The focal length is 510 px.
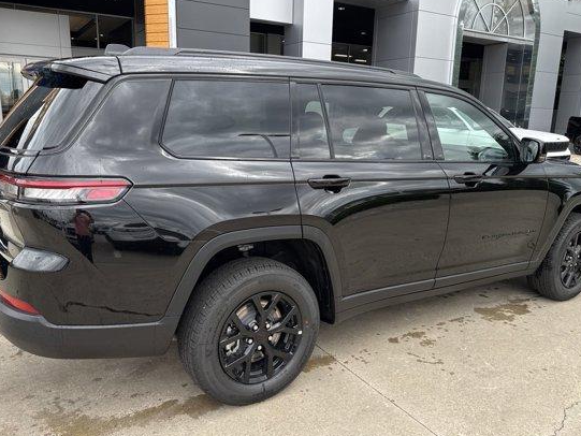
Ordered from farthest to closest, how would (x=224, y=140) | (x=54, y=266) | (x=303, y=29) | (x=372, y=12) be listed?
(x=372, y=12)
(x=303, y=29)
(x=224, y=140)
(x=54, y=266)

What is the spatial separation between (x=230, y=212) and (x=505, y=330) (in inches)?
98.4

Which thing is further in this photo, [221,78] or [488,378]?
[488,378]

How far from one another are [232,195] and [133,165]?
49 cm

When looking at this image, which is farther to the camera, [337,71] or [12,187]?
[337,71]

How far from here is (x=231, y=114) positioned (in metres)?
2.68

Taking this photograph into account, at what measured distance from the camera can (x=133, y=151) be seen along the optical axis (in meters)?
2.36

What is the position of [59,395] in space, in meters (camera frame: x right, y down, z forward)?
(-1.33, 1.02, 2.90)

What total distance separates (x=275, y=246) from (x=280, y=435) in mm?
1018

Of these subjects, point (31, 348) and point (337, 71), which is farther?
point (337, 71)

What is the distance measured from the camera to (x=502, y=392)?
300cm

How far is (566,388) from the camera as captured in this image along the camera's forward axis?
3058 mm

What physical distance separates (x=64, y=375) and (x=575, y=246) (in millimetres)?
4118

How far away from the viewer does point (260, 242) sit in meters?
2.78

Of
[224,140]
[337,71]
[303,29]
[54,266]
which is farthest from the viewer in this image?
[303,29]

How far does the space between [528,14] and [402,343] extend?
17145 mm

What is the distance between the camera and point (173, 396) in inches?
114

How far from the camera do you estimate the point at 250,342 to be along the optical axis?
2.78m

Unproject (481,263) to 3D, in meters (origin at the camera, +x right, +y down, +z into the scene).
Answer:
(1.41, 0.34, 3.76)

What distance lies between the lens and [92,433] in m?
2.56

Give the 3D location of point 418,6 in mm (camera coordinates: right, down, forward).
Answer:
(3568, -5894, 14364)

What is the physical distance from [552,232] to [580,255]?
1.91ft

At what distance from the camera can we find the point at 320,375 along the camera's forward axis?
3.15 m
